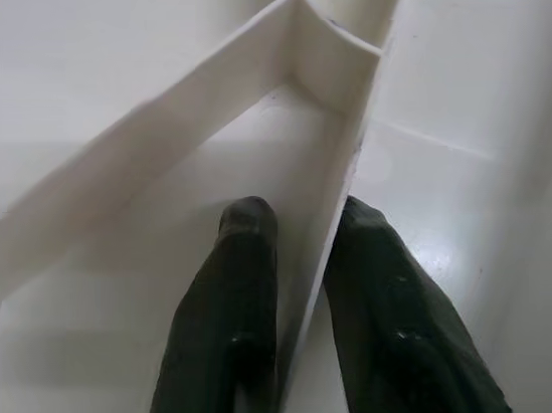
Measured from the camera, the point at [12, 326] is 0.11 m away.
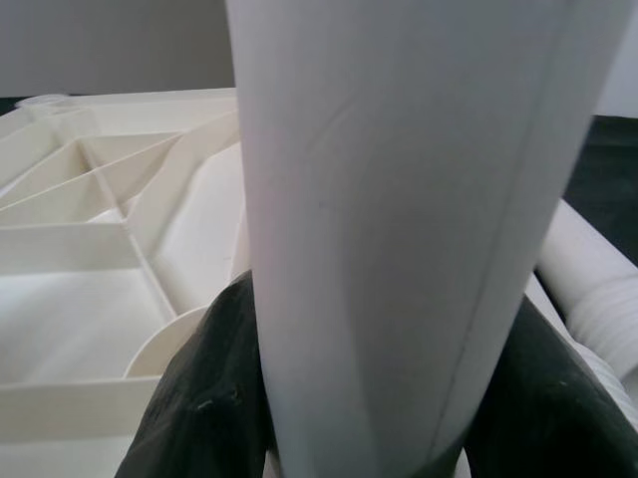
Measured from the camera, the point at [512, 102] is 0.05 m away.
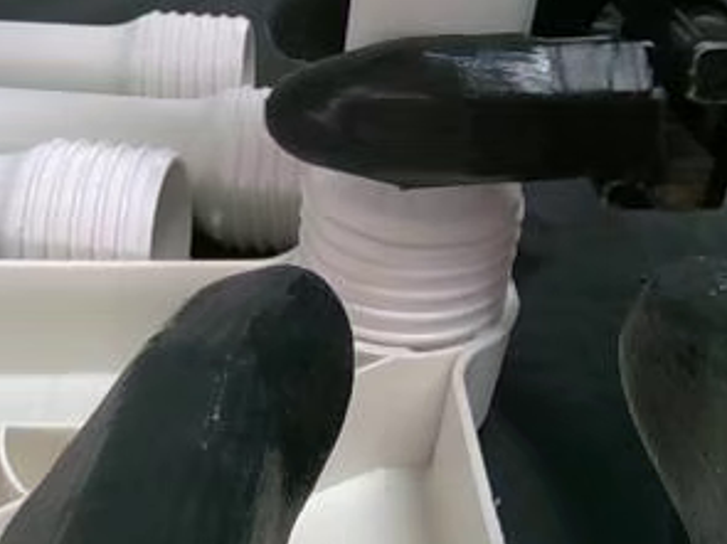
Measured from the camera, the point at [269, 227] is 0.29 m away.
